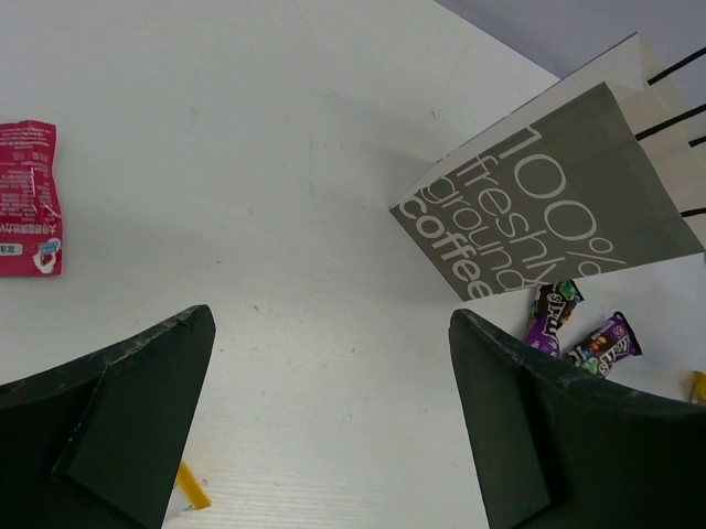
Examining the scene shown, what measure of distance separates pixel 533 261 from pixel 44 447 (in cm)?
35.6

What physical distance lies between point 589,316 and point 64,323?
1.855 feet

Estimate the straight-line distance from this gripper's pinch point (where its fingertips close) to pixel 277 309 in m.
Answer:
0.215

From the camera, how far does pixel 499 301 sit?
0.479 m

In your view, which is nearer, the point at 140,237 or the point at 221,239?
the point at 140,237

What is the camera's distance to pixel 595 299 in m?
0.562

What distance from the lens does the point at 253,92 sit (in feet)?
1.284

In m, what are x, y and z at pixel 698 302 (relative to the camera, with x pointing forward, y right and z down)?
(0.690, 0.571, 0.055)

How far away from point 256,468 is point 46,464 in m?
0.281

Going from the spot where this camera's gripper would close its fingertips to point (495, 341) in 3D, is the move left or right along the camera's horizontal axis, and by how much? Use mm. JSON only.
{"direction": "right", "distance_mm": 43}

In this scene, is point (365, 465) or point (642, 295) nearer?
point (365, 465)

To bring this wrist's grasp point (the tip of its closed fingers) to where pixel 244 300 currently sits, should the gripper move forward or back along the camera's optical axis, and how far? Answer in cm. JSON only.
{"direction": "forward", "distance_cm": 19.8}

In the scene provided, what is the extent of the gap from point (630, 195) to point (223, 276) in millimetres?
291

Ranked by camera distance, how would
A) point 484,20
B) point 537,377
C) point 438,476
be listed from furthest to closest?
point 484,20 > point 438,476 > point 537,377

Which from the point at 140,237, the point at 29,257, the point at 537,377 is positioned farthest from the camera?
the point at 140,237

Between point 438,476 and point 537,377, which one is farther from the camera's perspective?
point 438,476

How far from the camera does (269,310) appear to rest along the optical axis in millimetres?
355

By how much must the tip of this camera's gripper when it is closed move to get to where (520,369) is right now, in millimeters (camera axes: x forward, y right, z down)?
(-60, 42, 4)

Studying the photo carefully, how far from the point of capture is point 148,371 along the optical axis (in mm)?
104

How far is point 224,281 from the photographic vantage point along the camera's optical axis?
1.124 feet

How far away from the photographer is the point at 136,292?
31.1 centimetres

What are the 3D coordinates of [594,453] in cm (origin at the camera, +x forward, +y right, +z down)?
(6.2, 3.6, 2.7)

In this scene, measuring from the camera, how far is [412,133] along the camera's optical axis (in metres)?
0.471

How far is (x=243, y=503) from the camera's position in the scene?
314 millimetres

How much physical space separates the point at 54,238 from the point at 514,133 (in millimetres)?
323

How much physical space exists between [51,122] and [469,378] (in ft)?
1.107

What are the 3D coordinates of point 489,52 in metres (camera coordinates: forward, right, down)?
(0.572, 0.193, -0.288)
